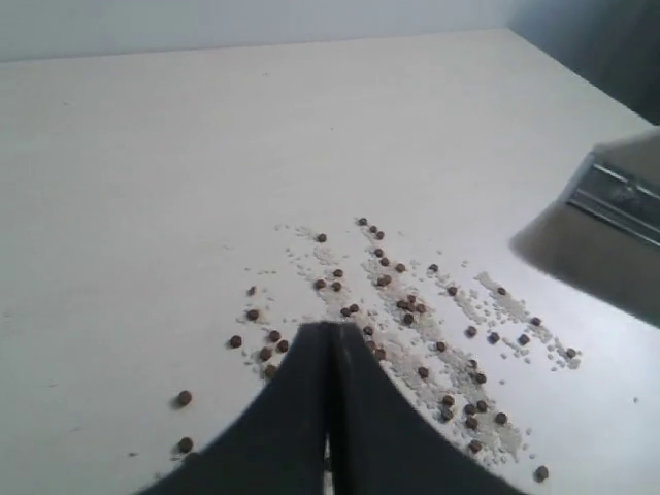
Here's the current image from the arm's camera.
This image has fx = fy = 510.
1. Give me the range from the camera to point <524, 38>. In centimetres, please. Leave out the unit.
96.7
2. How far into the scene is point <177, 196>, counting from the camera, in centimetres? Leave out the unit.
41.8
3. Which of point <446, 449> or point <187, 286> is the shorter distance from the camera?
point <446, 449>
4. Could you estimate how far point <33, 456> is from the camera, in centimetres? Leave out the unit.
26.0
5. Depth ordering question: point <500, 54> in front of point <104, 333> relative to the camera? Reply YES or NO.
NO
